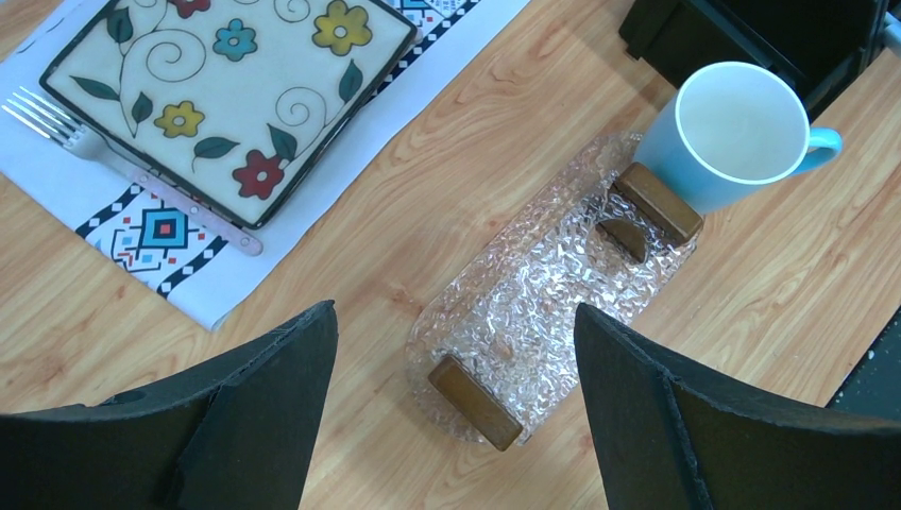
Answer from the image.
| tool tip to the mug at <730, 138> along axis | 19 centimetres. |
| lateral correction for the mug at <730, 138> | 19 centimetres right. |
